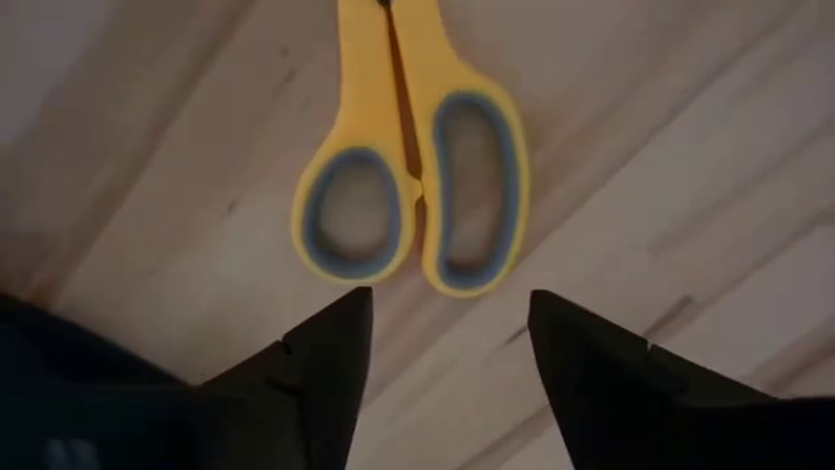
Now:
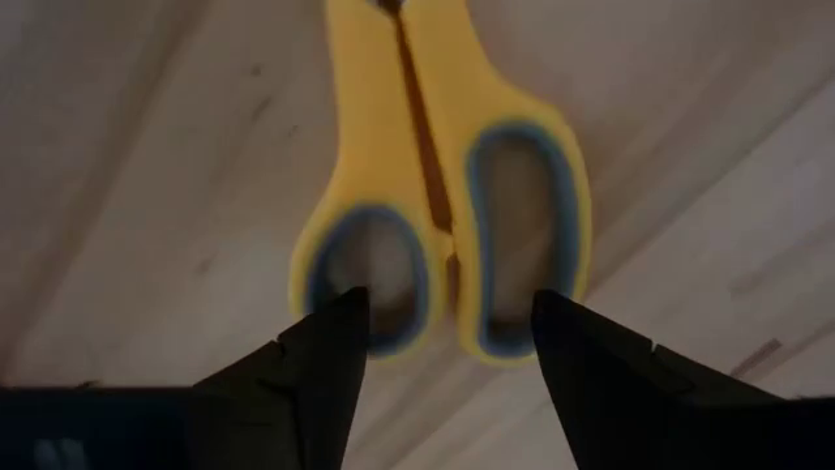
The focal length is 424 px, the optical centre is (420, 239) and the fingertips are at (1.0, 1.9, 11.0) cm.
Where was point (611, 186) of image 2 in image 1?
[547, 160]
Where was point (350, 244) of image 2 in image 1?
[341, 186]
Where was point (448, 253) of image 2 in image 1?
[417, 195]
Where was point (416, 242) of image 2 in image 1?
[393, 182]
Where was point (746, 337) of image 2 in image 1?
[664, 293]
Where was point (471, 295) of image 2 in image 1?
[433, 232]
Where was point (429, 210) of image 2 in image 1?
[405, 162]
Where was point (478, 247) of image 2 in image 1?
[440, 190]
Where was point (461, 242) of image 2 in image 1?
[427, 186]
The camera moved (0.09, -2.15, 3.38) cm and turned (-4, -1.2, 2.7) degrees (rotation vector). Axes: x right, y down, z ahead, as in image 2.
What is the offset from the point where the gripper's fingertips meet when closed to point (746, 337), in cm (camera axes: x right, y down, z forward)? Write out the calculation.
In image 1: (664, 293)
Lens distortion: small
With the camera's turn undone = (664, 293) rotated by (4, 1.2, -2.7) degrees = (676, 252)
Parallax in y = 252 - 337 = -85 px
Pixels from centre = 252 - 239 = 13 px
Depth = (focal length · move down - pixels from centre · move ahead) / parallax = (424 · (-2.15) - 13 · 3.38) / (-85) = (-911.6 - 43.94) / (-85) = -955.54 / (-85) = 11.2 cm
Right of the camera ≈ 8.8 cm
Down from the camera ≈ 2.6 cm
From the fingertips = (right, down, depth) - fingertips = (8.8, 2.6, 11.2) - (1.0, 1.9, 11.0) = (7.8, 0.7, 0.2) cm
Would closing now pinch that exact spot? no
